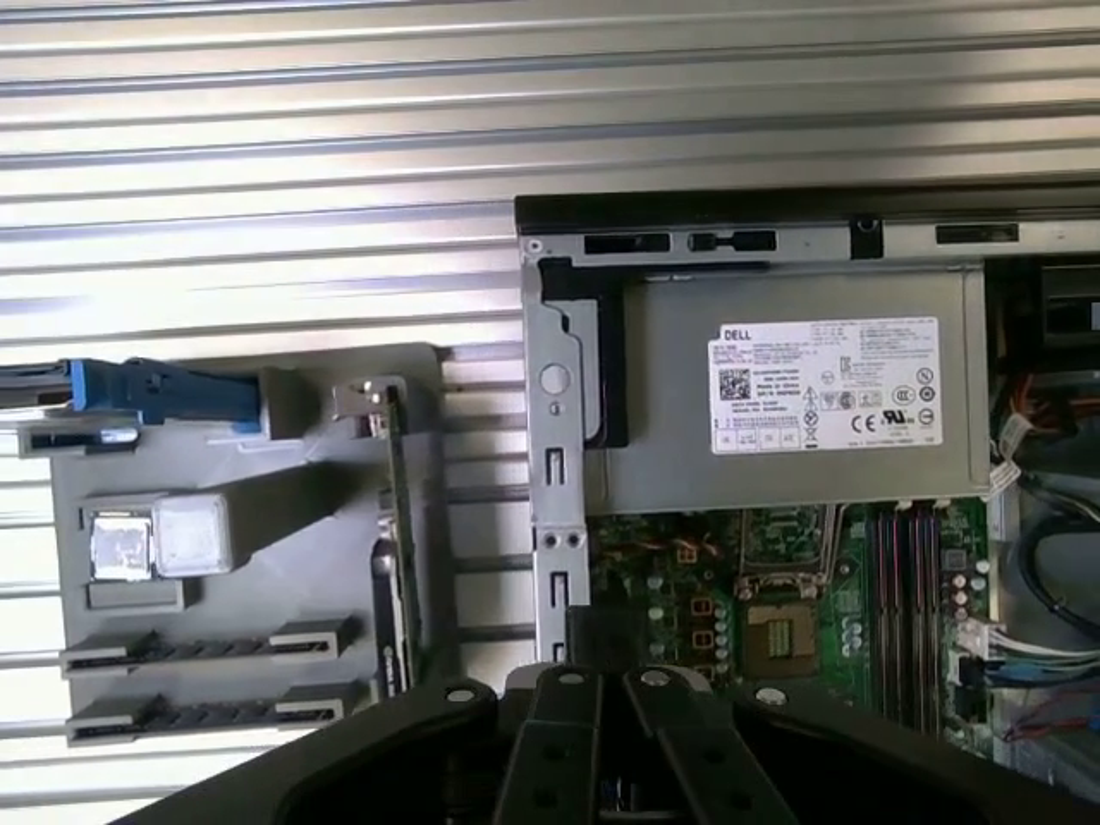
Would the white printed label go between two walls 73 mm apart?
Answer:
Yep
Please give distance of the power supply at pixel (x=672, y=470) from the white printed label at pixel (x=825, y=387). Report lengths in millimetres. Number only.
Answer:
58
